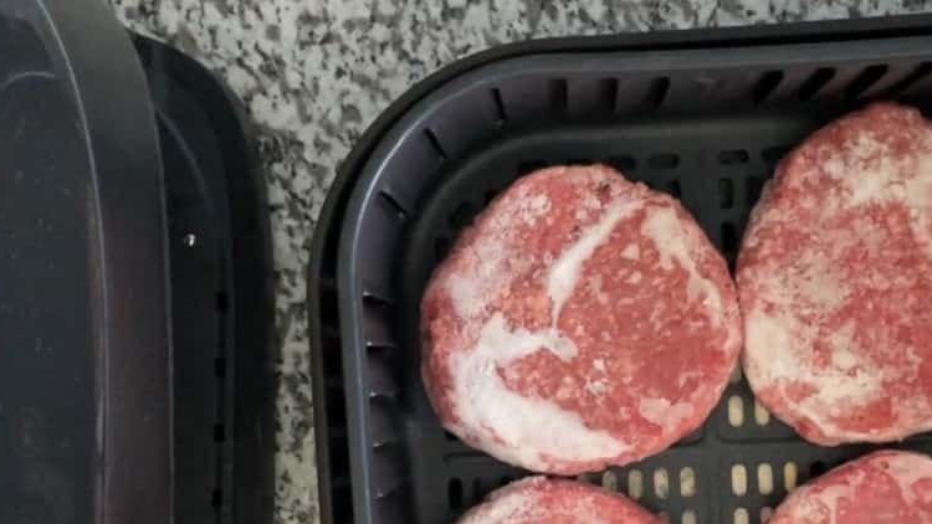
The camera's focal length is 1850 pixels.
the raw ground beef patty located at (884, 281) camera distance:
56 centimetres
the point at (722, 477) camera range:
58 centimetres
the point at (785, 286) distance to camera:
56 centimetres
the point at (849, 236) depth estimate:
56 centimetres
depth of the point at (543, 415):
56 centimetres
